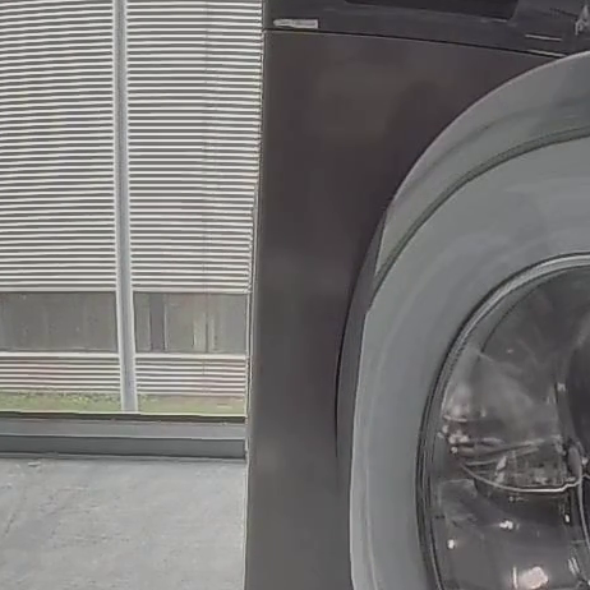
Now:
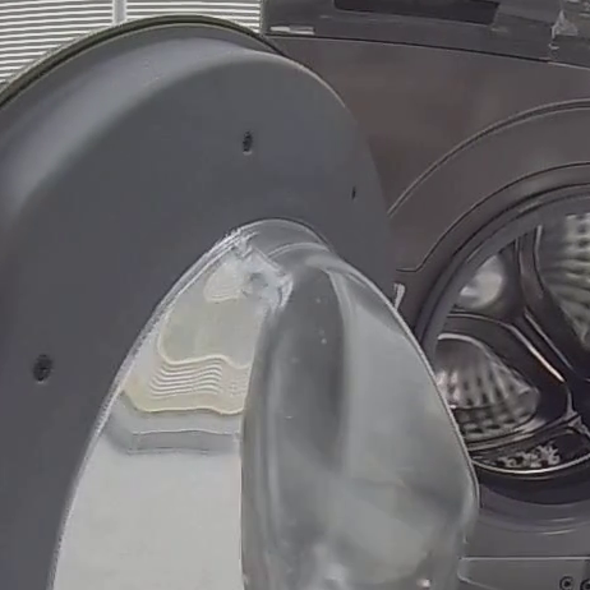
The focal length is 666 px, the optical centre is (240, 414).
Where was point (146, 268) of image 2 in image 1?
moved
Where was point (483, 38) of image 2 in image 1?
[501, 34]
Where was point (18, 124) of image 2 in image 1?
moved
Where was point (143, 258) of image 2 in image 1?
moved
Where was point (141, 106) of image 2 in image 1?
moved
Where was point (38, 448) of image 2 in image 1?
moved
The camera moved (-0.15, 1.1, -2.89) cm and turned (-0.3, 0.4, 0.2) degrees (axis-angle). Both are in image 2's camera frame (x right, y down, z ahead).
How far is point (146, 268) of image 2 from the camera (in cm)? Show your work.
Same point in image 1: it moved, so can't triangulate
Estimated depth ~ 21.8 cm
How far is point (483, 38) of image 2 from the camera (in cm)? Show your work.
Same point in image 1: (501, 34)
Lens distortion: too large to triangulate
Estimated depth ~ 42.3 cm
